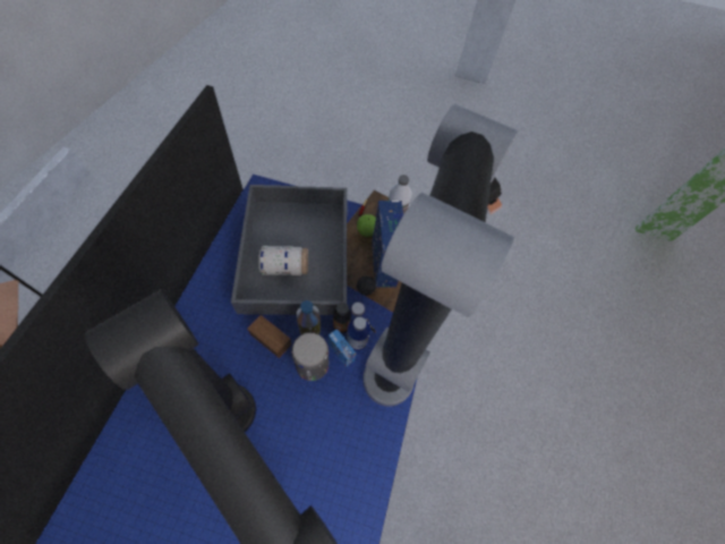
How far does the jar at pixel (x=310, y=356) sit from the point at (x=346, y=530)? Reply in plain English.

Around 385 mm, point to point.

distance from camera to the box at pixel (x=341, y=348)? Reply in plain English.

I'd estimate 1005 mm.

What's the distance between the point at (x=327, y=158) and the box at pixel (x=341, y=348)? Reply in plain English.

roughly 1921 mm

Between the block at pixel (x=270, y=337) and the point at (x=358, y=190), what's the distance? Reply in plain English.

approx 1671 mm

